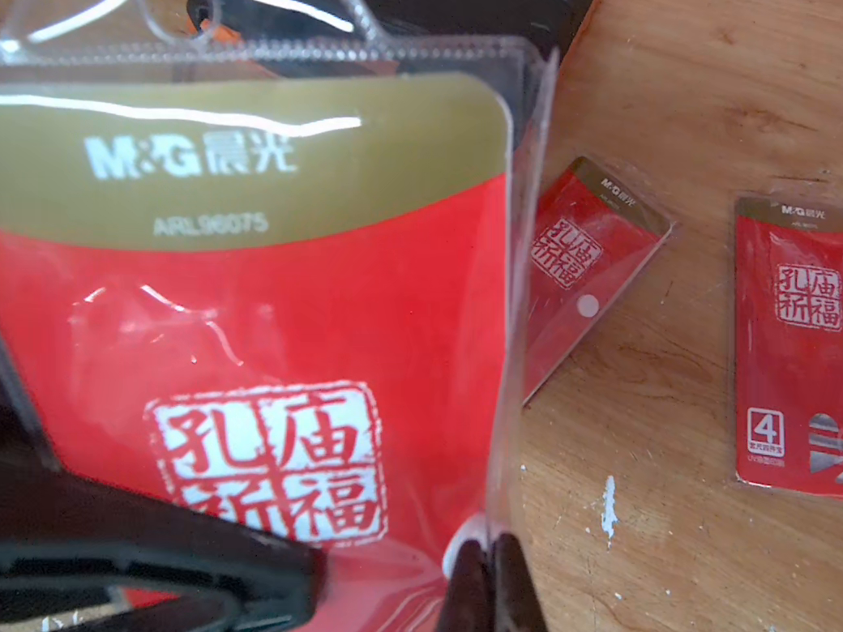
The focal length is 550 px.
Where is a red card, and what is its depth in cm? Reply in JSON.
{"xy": [813, 405], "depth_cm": 29.8}
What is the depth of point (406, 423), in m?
0.093
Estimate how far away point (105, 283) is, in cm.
7.8
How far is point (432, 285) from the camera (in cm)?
8.4
